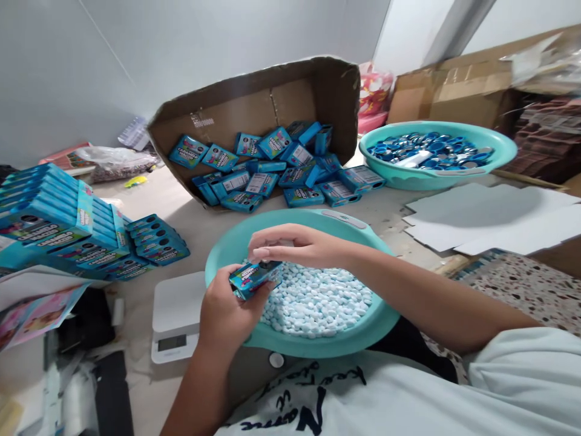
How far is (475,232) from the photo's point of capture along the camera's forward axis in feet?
1.67

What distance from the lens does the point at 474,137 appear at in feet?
2.06

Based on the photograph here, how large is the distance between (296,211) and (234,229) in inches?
5.38

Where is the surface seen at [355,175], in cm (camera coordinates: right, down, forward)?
(16.3, -15.0, 56.3)

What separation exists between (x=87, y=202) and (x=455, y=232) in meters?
0.79

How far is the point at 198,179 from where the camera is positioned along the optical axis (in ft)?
1.71

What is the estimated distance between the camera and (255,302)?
25.4 cm

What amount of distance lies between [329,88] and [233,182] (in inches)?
16.37

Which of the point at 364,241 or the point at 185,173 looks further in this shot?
the point at 185,173

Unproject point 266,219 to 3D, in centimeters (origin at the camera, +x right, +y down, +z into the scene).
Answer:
(-5.1, 0.5, 39.5)

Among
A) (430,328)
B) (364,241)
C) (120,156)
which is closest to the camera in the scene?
(430,328)

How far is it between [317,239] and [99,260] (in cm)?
42.8

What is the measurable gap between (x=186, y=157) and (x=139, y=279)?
447 millimetres

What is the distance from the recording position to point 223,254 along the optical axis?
34.7 centimetres

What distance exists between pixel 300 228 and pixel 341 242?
0.05m

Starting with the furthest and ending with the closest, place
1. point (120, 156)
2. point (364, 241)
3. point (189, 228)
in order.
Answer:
1. point (120, 156)
2. point (189, 228)
3. point (364, 241)

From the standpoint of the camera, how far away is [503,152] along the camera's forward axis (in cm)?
54.9

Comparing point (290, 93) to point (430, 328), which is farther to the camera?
point (290, 93)

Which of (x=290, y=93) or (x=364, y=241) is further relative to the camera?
(x=290, y=93)

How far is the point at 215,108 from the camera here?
48.0cm

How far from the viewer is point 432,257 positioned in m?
0.47

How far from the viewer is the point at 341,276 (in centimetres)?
39.2

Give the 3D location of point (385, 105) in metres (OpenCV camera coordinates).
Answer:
(0.566, -0.931, 1.371)
